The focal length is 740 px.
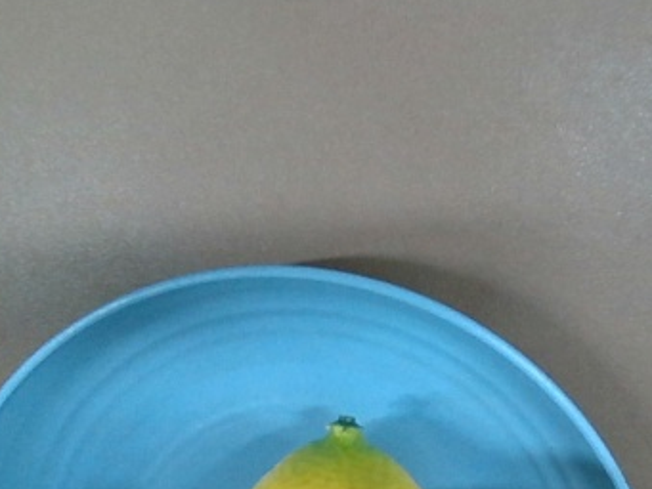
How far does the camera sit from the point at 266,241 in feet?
0.705

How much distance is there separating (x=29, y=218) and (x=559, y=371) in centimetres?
15.9

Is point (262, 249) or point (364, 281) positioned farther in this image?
point (262, 249)

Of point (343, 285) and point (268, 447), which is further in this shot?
point (268, 447)

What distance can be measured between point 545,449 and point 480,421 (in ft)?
0.062

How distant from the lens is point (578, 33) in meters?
0.194

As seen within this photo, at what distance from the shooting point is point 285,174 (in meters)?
0.213

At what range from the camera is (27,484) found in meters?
0.211

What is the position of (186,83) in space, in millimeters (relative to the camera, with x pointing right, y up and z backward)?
(-38, 44, -217)

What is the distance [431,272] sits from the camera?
0.205m

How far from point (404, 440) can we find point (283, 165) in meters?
0.084

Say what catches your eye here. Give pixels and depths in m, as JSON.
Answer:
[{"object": "blue plate", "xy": [108, 447], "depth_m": 0.214}]

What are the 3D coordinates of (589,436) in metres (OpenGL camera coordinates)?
(0.064, -0.046, -0.169)

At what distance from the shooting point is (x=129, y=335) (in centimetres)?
20.2

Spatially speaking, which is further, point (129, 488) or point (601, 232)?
point (129, 488)

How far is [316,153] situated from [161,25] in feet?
0.181

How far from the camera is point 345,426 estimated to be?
18.9cm

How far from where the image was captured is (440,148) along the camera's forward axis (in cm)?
20.3
